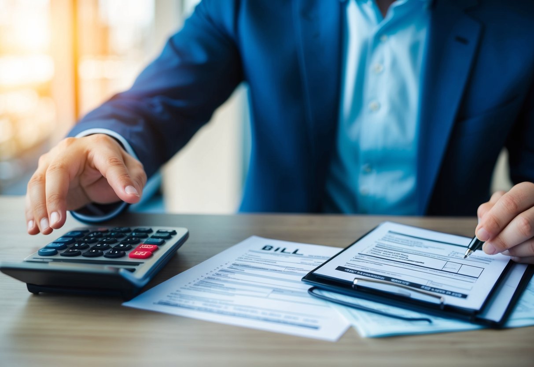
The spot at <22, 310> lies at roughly 0.610 m from the camera.
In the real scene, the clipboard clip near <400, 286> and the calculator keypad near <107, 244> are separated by 0.301 m, point to point.
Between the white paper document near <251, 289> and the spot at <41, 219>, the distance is 0.243 m.
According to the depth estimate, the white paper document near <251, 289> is 0.639 m from the camera.
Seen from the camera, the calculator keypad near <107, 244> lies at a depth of 0.695 m.
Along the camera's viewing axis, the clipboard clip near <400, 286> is 0.608 m out.
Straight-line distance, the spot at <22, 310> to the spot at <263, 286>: 0.222 m.
